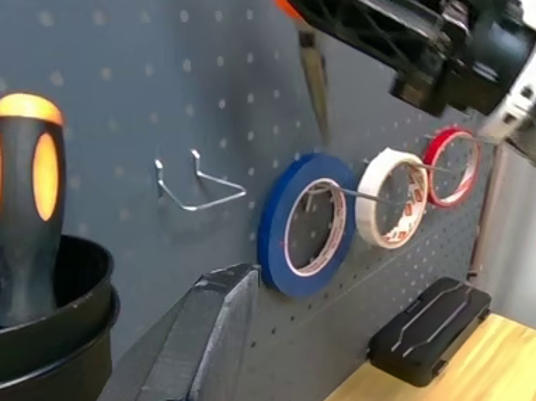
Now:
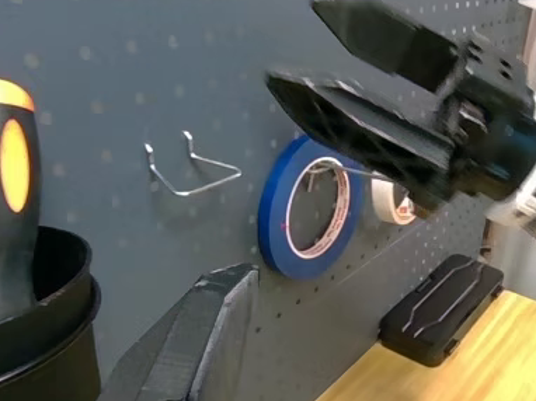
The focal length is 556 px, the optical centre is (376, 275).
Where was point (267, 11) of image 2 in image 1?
[274, 39]
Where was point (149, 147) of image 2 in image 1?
[159, 164]
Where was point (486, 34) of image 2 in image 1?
hidden
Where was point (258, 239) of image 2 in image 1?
[258, 255]
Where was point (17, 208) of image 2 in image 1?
[46, 216]
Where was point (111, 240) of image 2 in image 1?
[120, 252]
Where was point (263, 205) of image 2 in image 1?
[263, 222]
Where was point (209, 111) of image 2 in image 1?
[217, 131]
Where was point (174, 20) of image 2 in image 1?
[189, 45]
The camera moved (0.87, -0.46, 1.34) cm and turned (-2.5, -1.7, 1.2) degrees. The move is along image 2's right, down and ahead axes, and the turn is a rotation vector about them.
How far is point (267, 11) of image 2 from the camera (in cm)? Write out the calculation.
In image 1: (274, 39)
Lens distortion: small
With the camera's turn undone = (274, 39) rotated by (2.5, 1.7, -1.2) degrees = (284, 13)
Disparity in x = 284 − 267 = 17 px
Pixels from centre = 284 − 376 = -92 px
Depth = (focal length × move right − pixels from centre × move ahead) / disparity = (556 × 0.87 − (-92) × 1.34) / 17 = (483.72 − (-123.28)) / 17 = 607 / 17 = 35.7 cm
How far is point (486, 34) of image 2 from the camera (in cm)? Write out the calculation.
In image 1: hidden, so can't triangulate
Depth by eye ≈ 64.1 cm
